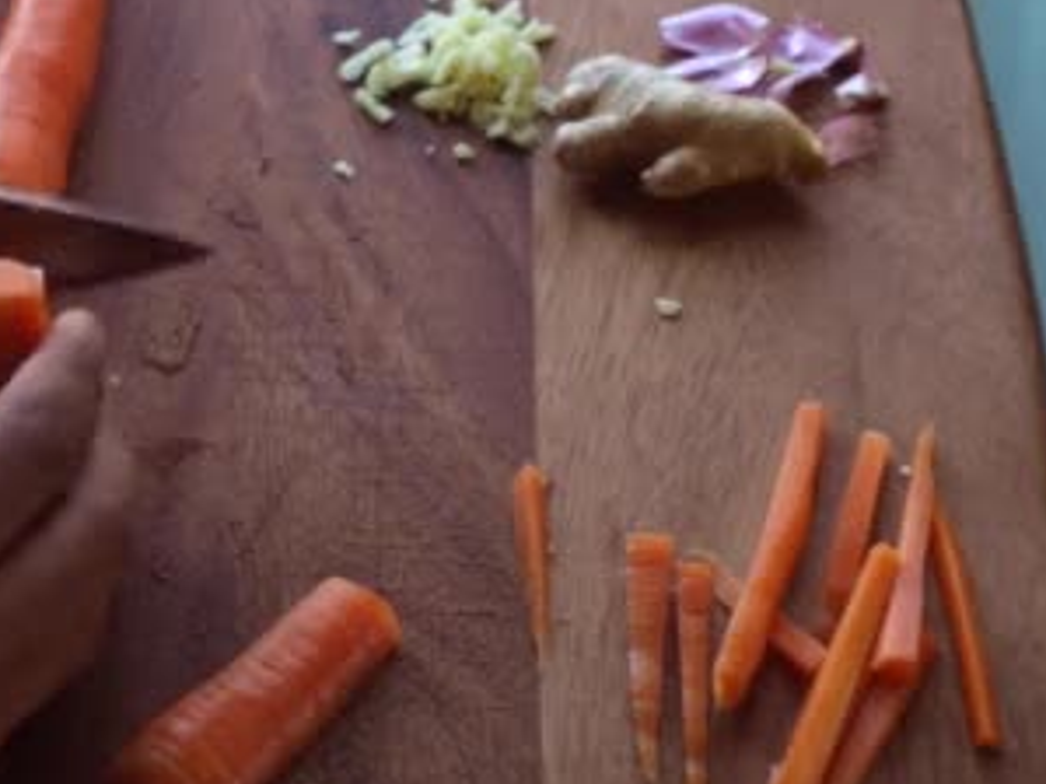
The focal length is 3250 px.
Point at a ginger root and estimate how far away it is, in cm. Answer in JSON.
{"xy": [676, 131], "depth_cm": 73.5}
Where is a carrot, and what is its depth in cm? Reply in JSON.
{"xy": [823, 719], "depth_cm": 65.7}
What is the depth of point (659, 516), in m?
0.695
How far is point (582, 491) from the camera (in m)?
0.698
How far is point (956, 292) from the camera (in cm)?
73.3
